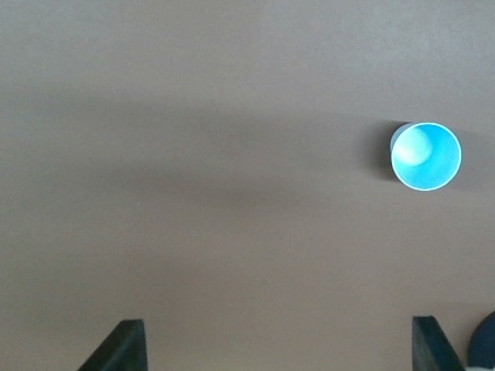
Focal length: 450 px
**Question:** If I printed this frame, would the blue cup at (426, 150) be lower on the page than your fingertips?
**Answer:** no

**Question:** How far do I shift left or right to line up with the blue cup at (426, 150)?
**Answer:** right 159 millimetres

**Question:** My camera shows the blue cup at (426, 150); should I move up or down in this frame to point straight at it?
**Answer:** up

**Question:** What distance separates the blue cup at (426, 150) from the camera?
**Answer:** 564 millimetres

